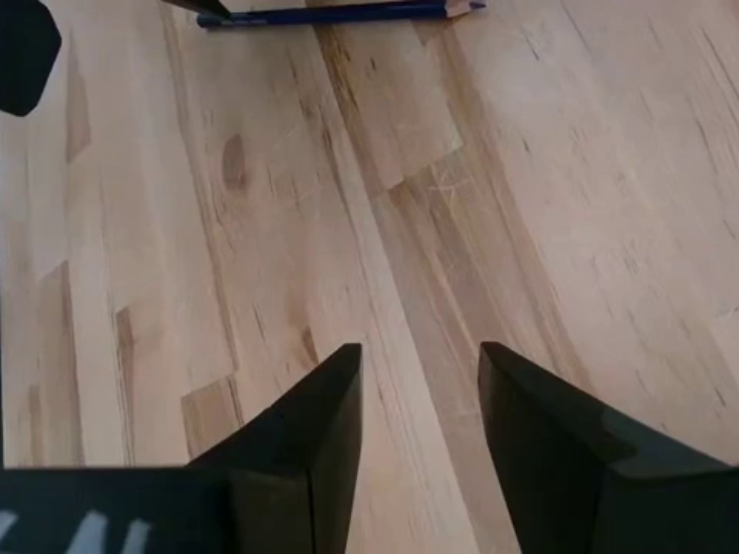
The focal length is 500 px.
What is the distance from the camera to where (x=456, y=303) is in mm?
179

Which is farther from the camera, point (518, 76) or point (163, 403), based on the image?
point (163, 403)

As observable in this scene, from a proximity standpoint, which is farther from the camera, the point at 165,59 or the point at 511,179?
the point at 165,59

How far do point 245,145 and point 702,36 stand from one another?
194mm

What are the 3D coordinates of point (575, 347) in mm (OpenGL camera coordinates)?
(65, -22, -156)

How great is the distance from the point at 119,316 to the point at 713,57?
0.980ft

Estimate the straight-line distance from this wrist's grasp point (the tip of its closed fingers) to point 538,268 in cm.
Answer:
7.5

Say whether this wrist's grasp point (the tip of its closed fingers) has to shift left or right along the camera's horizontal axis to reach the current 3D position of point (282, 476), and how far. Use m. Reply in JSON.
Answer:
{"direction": "left", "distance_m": 0.022}

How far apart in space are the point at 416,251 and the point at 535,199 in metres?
0.05

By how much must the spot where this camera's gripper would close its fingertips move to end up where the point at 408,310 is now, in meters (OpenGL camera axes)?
(0.002, 0.006, -0.080)

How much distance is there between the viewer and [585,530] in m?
0.06

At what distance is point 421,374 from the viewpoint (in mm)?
182

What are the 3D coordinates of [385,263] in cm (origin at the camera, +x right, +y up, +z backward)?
(0.6, 0.5, -19.8)

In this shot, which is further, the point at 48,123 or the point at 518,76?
the point at 48,123

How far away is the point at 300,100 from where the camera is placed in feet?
0.78

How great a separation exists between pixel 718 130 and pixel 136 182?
0.29 meters

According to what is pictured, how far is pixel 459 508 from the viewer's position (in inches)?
6.58

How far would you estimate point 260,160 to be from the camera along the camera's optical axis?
9.64 inches

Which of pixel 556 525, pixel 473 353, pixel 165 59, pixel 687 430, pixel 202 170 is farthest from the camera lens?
pixel 165 59

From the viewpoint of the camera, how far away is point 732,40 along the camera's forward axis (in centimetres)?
14.5

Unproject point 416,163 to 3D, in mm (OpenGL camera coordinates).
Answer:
(19, 45, -197)

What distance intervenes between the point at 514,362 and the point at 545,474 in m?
0.03

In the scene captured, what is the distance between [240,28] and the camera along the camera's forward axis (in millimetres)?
270

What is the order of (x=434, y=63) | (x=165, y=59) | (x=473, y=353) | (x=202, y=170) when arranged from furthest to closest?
(x=165, y=59)
(x=202, y=170)
(x=434, y=63)
(x=473, y=353)

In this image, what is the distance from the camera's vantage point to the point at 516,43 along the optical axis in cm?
18.2

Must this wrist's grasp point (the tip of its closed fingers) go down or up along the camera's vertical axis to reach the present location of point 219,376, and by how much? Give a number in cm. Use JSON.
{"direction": "down", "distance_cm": 2.8}

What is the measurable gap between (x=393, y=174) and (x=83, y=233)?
0.23 metres
